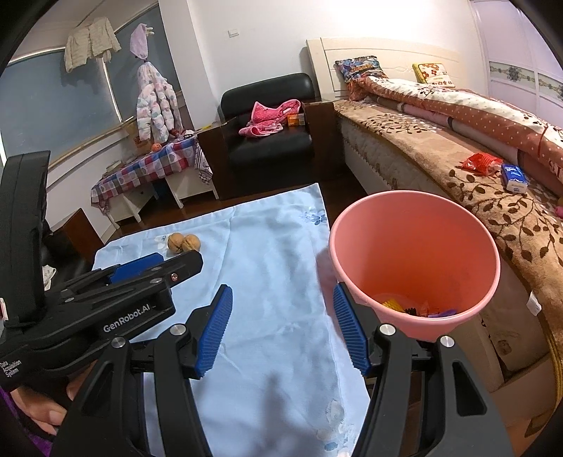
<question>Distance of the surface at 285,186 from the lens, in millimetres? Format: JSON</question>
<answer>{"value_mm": 1497}</answer>
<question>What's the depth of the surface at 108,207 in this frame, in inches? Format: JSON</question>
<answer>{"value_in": 64.1}</answer>
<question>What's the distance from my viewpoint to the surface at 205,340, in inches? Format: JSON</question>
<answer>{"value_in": 2.9}</answer>
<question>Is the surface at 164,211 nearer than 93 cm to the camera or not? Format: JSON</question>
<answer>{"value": false}</answer>
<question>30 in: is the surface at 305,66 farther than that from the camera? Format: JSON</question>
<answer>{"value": true}</answer>
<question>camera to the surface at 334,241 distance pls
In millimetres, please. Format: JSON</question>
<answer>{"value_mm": 245}</answer>
